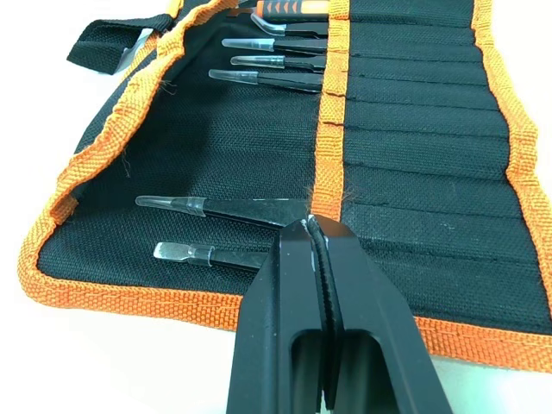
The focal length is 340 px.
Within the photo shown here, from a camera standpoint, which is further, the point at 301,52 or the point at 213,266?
the point at 301,52

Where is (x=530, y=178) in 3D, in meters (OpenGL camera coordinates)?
(0.082, 0.009, -0.109)

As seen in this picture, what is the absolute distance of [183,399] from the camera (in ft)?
0.273

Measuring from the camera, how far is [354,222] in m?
0.105

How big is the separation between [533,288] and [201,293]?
9.2 cm

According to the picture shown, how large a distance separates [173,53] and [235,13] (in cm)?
5.9

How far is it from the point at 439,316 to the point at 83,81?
0.555ft

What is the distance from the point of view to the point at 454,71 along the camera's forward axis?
0.141 m

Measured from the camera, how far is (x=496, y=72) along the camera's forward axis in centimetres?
13.7

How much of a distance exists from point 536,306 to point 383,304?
0.057 meters

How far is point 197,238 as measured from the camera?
0.107m

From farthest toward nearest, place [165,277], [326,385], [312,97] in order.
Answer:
[312,97]
[165,277]
[326,385]

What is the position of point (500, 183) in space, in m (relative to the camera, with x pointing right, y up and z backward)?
(0.074, 0.007, -0.111)

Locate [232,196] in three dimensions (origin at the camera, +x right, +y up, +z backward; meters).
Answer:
(-0.015, 0.003, -0.116)

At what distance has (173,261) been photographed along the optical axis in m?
0.101

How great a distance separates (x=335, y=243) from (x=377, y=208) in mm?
34

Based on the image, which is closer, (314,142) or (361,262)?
(361,262)

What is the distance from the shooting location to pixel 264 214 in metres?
0.110

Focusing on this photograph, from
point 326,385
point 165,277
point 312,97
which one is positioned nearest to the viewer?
point 326,385

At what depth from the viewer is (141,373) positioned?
87 millimetres

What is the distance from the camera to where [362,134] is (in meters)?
0.123

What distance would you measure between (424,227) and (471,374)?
0.133ft

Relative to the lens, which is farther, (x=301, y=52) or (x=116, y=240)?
(x=301, y=52)
